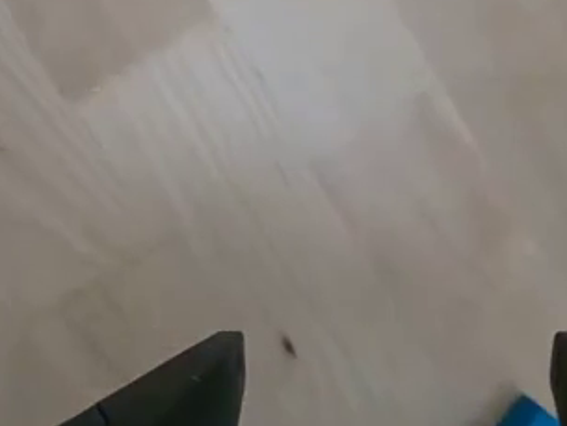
Distance of the surface at (75, 159) from camera < 30 cm?

yes

Looking at this photo, what's the depth of the surface at (268, 419)? No need to be exact. Use a full sentence.

From where the picture was taken, the surface at (268, 419) is about 18 cm away.

Compute the norm of the vector from the surface at (60, 23) to the surface at (558, 19). No need to be exact. Use a full sentence.

In the real scene, the surface at (60, 23) and the surface at (558, 19) are separated by 15 cm, point to point.

quick q: the surface at (242, 319) under 40 cm from the cam?

yes

How far is it from the surface at (75, 159) over to the surface at (84, 47)? No need to be exact. Use a full sentence.

The direct distance between the surface at (75, 159) and the surface at (84, 47) works out to 3 cm.

